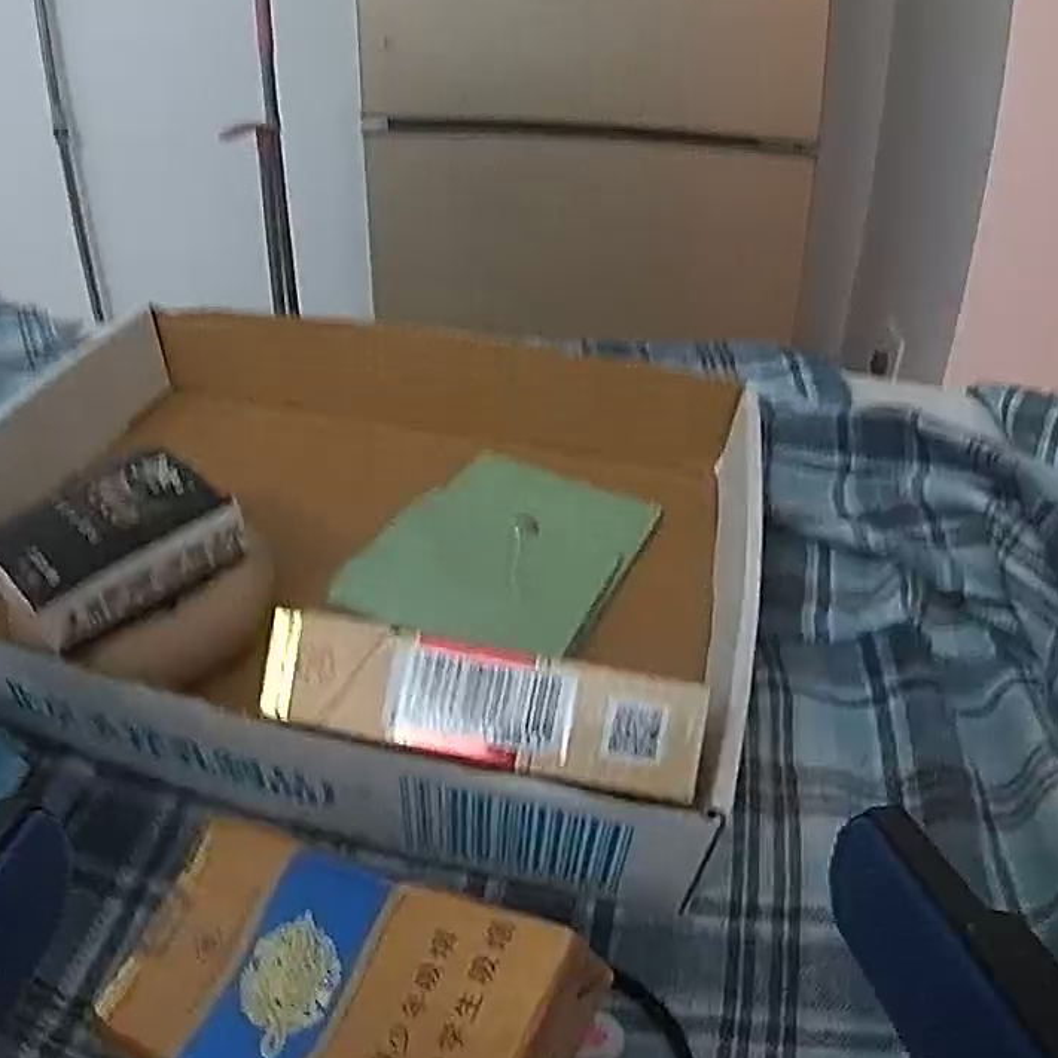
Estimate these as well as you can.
In the camera view, which way is the gold-and-blue carton @ [392, 1033] from the gold carton @ [575, 723]: left or right?
=> left
Toward the gold-and-blue carton @ [392, 1033], does the gold carton @ [575, 723] need to move up or down in the image?
=> down
Is the gold carton @ [575, 723] too wide for the jaws at an opening of 4 cm?
=> No
